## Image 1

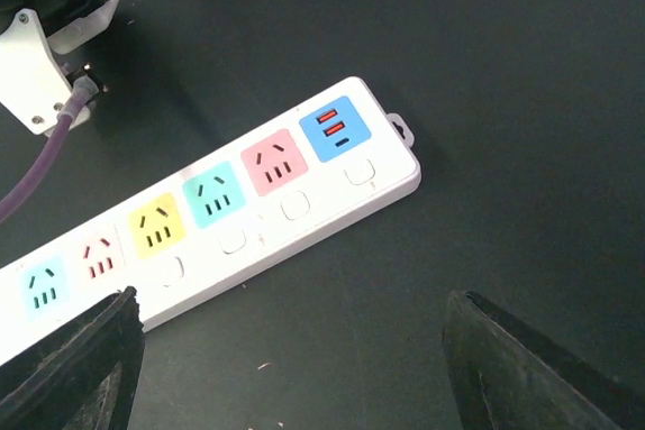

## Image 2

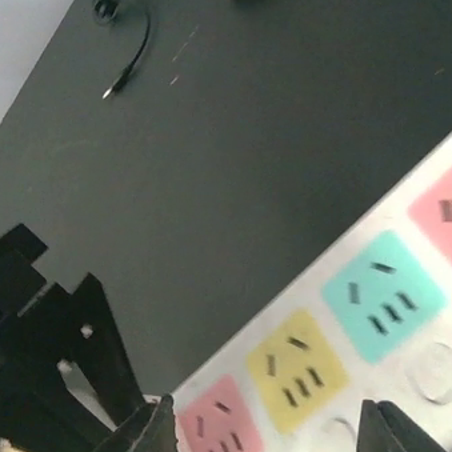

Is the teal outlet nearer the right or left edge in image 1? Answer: Left.
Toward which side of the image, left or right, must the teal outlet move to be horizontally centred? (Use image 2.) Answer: Left.
